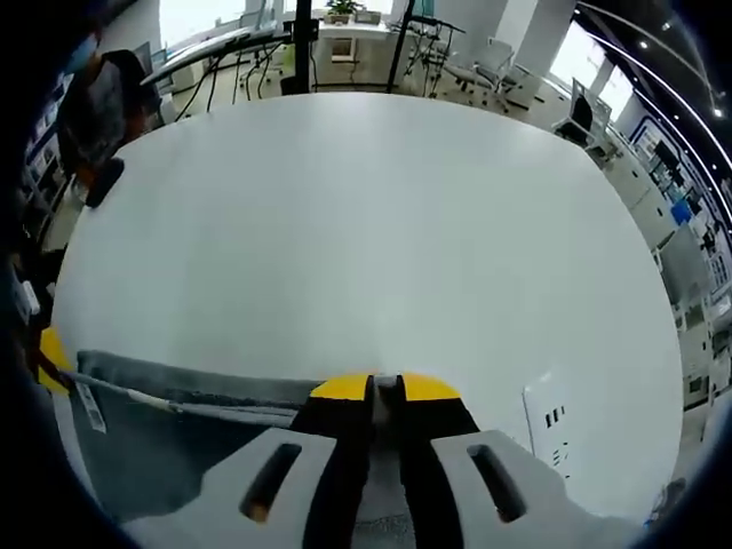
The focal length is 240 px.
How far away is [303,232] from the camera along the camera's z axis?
18.1cm

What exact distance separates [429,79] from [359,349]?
122.18 inches

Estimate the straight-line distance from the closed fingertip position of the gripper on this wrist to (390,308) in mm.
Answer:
43

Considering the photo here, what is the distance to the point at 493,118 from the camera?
0.37 meters

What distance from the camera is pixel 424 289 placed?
17.2 cm

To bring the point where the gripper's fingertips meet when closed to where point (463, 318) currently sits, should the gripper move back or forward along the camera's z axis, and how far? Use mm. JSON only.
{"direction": "forward", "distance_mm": 37}

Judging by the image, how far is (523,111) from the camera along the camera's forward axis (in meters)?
2.61

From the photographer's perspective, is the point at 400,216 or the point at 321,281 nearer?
the point at 321,281

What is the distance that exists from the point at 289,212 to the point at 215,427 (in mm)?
171

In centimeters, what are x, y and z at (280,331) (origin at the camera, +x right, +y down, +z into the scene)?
(-6.1, 4.2, 14.2)

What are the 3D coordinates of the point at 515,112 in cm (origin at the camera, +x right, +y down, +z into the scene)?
(192.3, -212.6, 244.9)

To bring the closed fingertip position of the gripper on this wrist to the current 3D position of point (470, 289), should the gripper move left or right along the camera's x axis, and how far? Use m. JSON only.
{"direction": "right", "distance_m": 0.061}

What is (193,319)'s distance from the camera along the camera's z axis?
13.3 centimetres

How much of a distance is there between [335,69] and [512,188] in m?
3.21

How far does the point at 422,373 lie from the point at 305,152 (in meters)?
0.23

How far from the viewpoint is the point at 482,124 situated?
34.1 cm

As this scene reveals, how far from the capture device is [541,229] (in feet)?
0.75

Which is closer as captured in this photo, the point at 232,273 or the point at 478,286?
the point at 232,273

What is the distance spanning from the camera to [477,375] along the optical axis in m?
0.14

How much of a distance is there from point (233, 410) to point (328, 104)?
376 mm

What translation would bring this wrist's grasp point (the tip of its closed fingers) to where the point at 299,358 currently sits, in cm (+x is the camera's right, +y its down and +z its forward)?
(-5.9, 0.2, 0.8)

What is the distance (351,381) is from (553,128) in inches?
84.08

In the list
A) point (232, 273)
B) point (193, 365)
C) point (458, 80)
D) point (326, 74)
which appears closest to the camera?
point (193, 365)

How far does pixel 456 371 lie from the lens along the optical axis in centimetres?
14.6

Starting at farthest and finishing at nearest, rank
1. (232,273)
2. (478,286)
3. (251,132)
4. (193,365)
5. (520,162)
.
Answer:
(520,162)
(251,132)
(478,286)
(232,273)
(193,365)

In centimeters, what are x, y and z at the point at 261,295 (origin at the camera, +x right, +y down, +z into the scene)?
(-7.9, 2.1, 15.1)

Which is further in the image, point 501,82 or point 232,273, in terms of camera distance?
point 501,82
